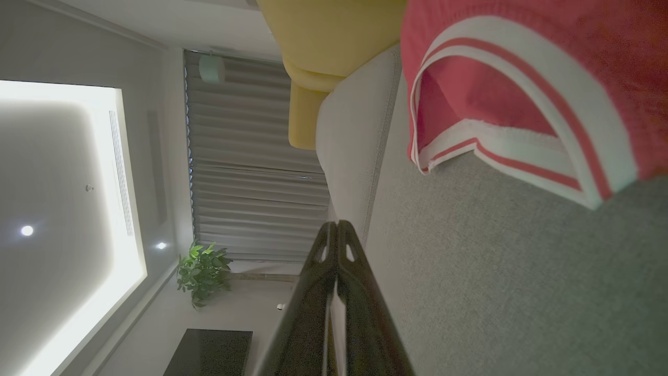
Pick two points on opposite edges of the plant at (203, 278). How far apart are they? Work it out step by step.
Actual size ≈ 70.9 cm
Edge pixels: (202, 306), (205, 249)
Apparent size = sqrt((205 - 202)^2 + (306 - 249)^2) = 57 px
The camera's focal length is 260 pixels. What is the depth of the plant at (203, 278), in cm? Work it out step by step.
Depth = focal length * actual size / apparent size = 260 * 70.9 / 57 = 323.4 cm
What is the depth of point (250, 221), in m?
3.927
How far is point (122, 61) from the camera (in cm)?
233.6
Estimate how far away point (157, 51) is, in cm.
282.0
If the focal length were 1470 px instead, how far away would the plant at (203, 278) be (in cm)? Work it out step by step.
Depth = focal length * actual size / apparent size = 1470 * 70.9 / 57 = 1828.5 cm
